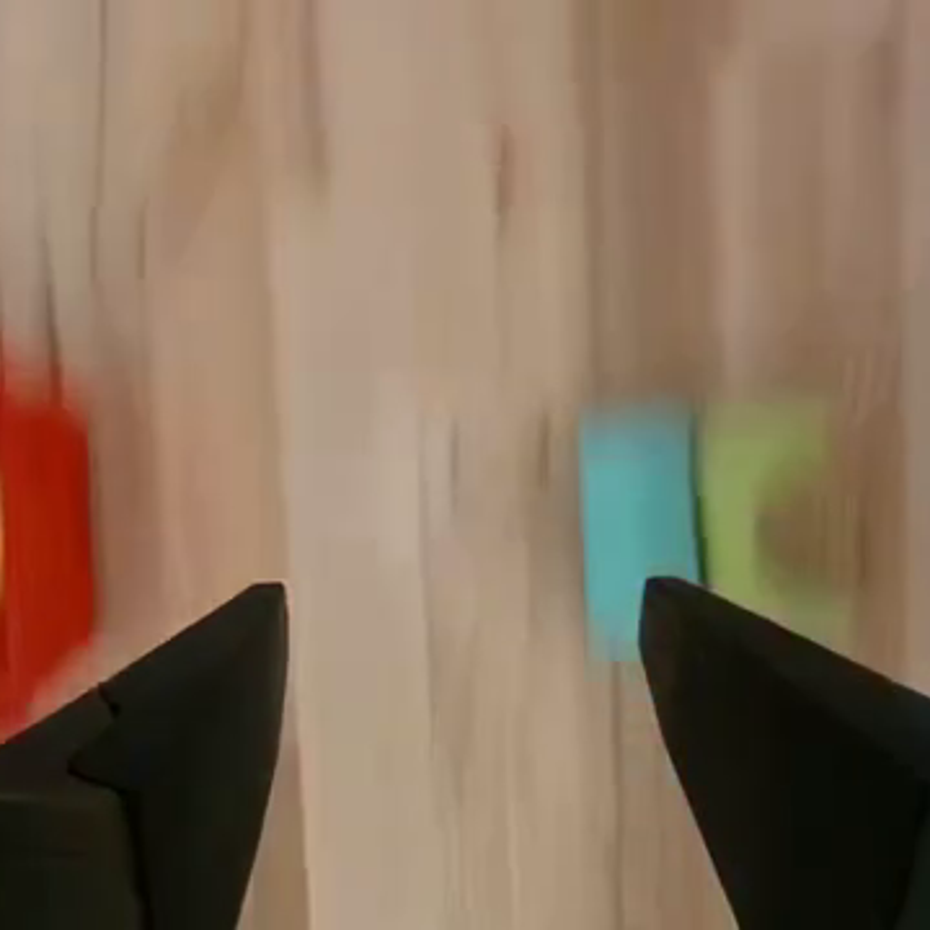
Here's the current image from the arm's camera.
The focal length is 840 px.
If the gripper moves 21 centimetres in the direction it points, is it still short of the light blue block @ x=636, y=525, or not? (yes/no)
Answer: no
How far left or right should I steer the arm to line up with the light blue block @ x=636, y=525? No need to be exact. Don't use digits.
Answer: six centimetres to the right
